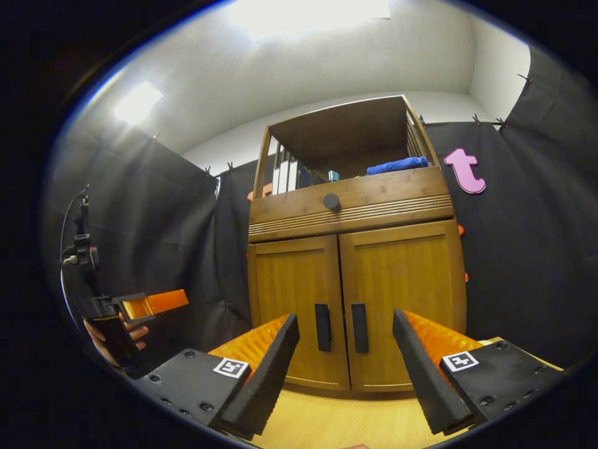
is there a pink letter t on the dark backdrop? yes, on the right
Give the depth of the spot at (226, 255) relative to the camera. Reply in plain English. 1.274 m, roughly.
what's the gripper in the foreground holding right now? nothing, it's empty
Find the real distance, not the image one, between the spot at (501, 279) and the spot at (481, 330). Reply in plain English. I get 0.311 m.
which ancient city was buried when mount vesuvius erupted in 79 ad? pompeii
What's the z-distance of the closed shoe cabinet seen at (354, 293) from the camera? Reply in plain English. Estimated at 0.432 m.
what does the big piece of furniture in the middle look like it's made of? it looks like it's made of brown wood.
